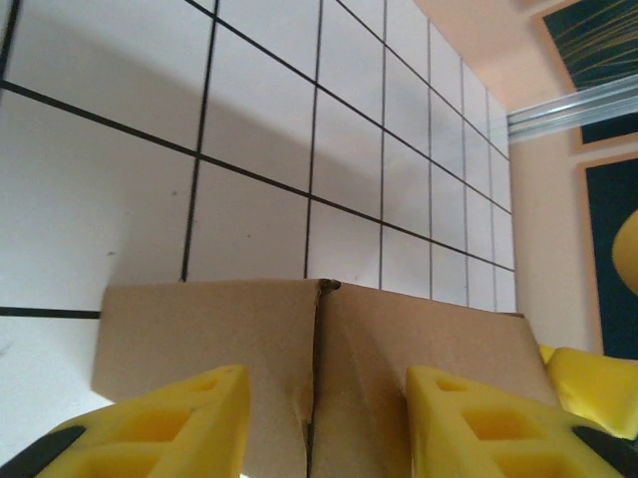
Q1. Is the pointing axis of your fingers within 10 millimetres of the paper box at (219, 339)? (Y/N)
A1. N

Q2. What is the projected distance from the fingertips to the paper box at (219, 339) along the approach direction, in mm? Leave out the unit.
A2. 33

